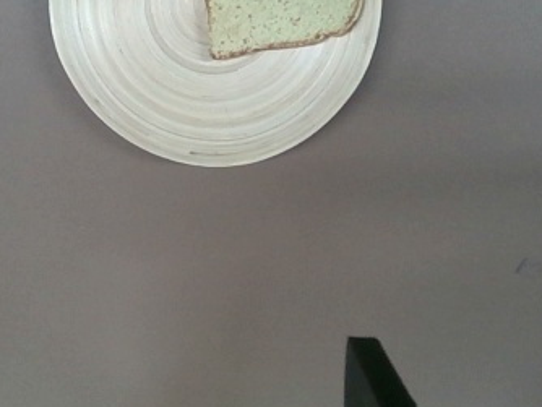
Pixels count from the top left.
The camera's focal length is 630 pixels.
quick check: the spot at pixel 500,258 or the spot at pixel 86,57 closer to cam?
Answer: the spot at pixel 86,57
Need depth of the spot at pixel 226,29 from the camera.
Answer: 56.7 centimeters
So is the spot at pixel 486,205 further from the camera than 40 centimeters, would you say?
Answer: yes
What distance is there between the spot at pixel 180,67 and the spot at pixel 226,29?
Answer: 5.8 centimeters
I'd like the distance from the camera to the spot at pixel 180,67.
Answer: 59.0 centimeters
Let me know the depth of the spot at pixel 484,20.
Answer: 61.7 centimeters
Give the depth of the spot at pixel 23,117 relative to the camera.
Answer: 60.8 centimeters
